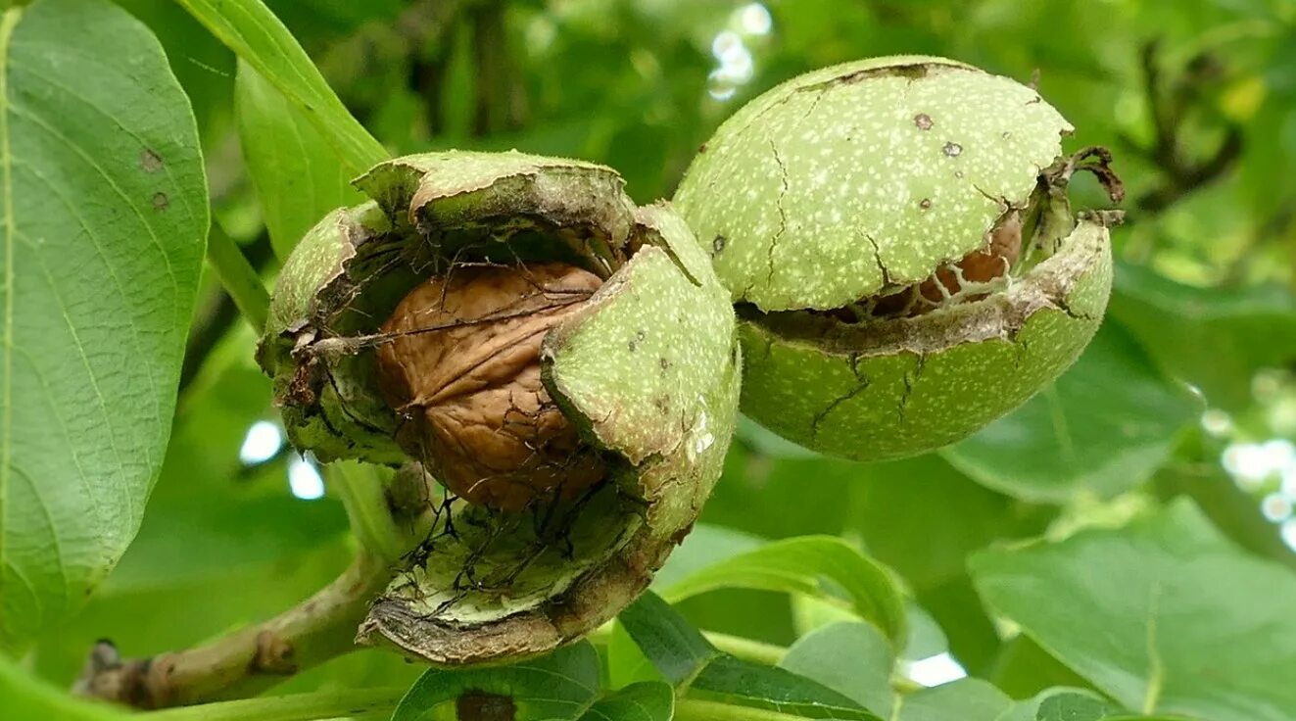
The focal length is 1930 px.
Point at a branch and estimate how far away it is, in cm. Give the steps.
Pixel: (288, 628)
Edges: (135, 705), (428, 513)
Apparent span = √((428 - 135)² + (705 - 513)²) = 350 px
Physical span ≈ 4.8 cm
Distance from the camera = focal length × physical span / apparent span = 1930 × 4.8 / 350 = 26.5 cm
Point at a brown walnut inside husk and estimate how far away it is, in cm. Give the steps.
Pixel: (486, 383)
Edges: (465, 266), (512, 509)
Apparent span = √((512 - 465)² + (509 - 266)²) = 248 px
Physical span ≈ 3.0 cm
Distance from the camera = focal length × physical span / apparent span = 1930 × 3.0 / 248 = 23.3 cm
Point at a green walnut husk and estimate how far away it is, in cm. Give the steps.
Pixel: (589, 369)
Edges: (449, 152), (589, 631)
Apparent span = √((589 - 449)² + (631 - 152)²) = 499 px
Physical span ≈ 5.9 cm
Distance from the camera = focal length × physical span / apparent span = 1930 × 5.9 / 499 = 22.8 cm
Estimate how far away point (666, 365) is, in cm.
22.3
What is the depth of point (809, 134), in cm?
25.3
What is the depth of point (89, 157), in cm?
22.8
